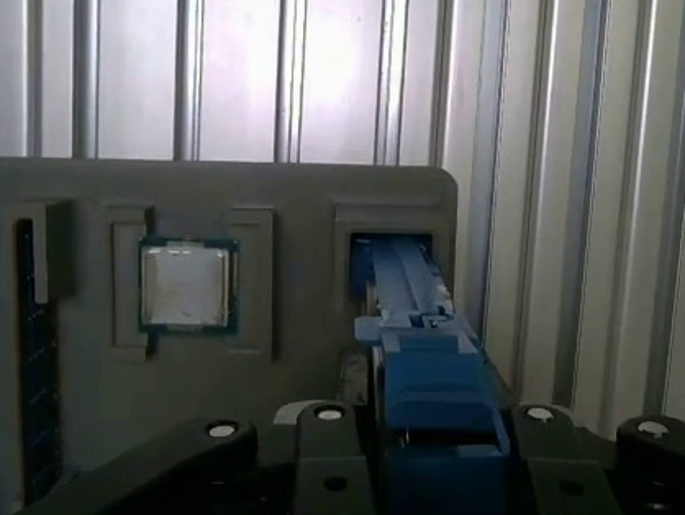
The arm must reach the square silver processor chip at pixel (187, 286), starting from the disk; which direction across the image is that, right or left?
(1) left
(2) right
1
If a curtain were drawn across the photo starting from the left edge, would the square silver processor chip at pixel (187, 286) be hidden before the centre is?
(1) yes
(2) no
1
